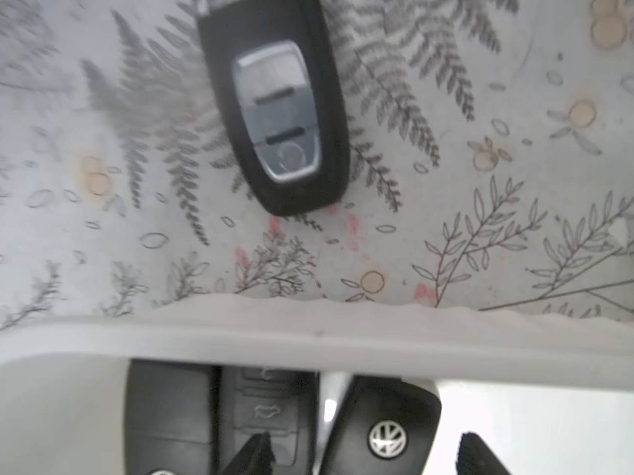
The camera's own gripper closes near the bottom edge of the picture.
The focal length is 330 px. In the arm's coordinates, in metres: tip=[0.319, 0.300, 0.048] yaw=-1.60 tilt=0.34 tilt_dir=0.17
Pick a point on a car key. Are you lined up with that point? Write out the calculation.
Car key: at (377, 459)
Going straight down, the gripper lands at: (368, 422)
Error right in the image ≈ 0.002 m
Error up in the image ≈ -0.013 m
Image right, in the arm's axes = (cos(yaw), sin(yaw)) = (cos(-1.60), sin(-1.60)) = (-0.029, -1.000)
Image up, in the arm's axes = (-sin(yaw), cos(yaw)) = (1.000, -0.029)
Move = error right × image right + error up × image up = 0.002 × (-0.029, -1.000) + (-0.013) × (1.000, -0.029) = (-0.013, -0.002) m
Target = tip + move = (0.319, 0.300) + (-0.013, -0.002) = (0.306, 0.298) m
Length of the move = √((-0.013)² + (-0.002)²) = 0.013 m
Lined up (within 0.02 m)? 0.013 < 0.02, so yes
